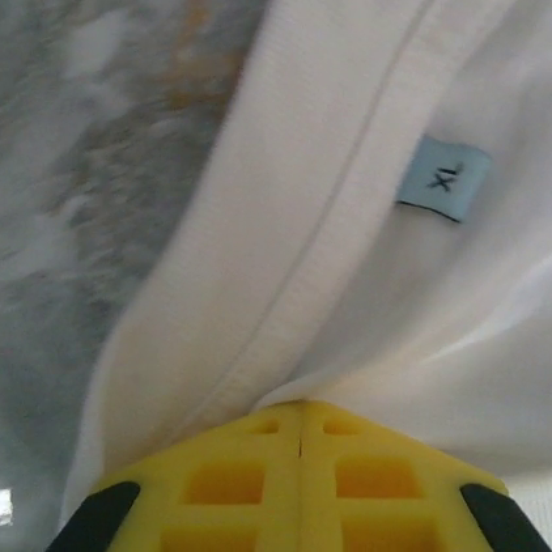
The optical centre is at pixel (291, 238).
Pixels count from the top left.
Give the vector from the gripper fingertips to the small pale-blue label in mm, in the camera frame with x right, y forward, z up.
(26, -3, 46)
